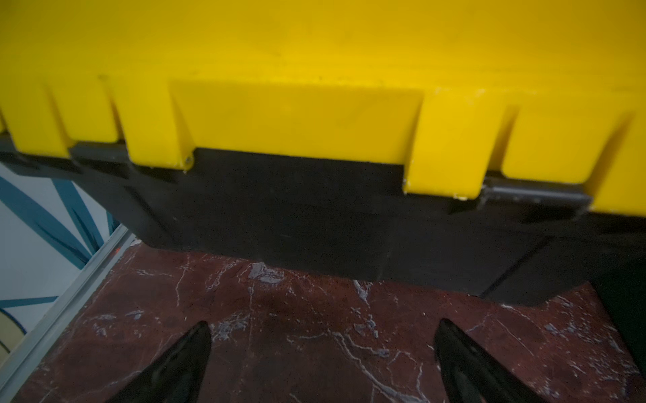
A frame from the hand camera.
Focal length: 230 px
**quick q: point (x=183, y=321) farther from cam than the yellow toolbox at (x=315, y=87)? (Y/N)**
Y.

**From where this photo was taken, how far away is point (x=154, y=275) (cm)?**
19.9 centimeters.

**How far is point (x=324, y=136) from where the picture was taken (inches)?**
3.0 inches.

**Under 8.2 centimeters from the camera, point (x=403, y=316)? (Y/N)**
N.

